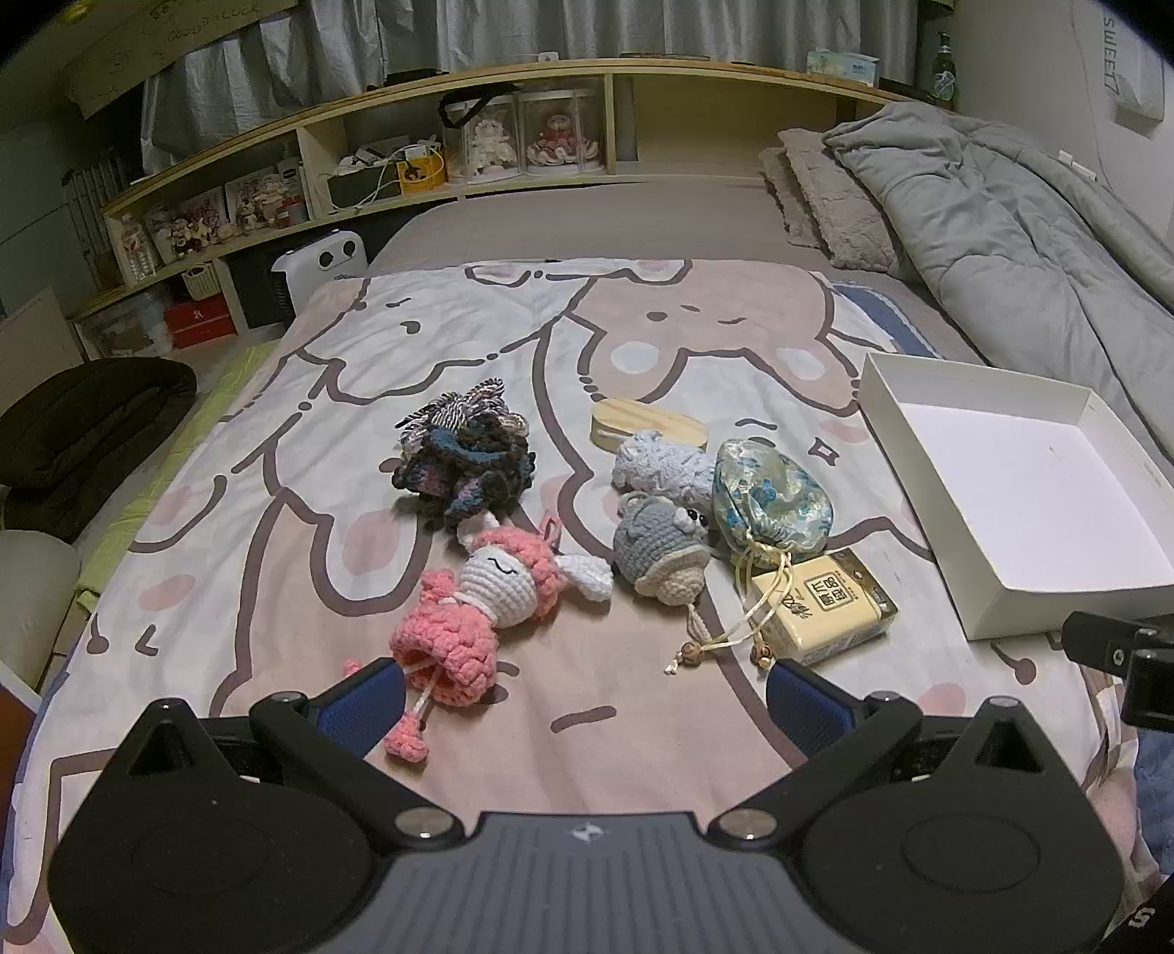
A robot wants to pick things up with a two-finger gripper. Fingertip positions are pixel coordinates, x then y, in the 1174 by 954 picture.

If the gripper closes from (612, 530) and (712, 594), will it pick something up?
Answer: Yes

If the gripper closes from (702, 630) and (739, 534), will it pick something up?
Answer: No

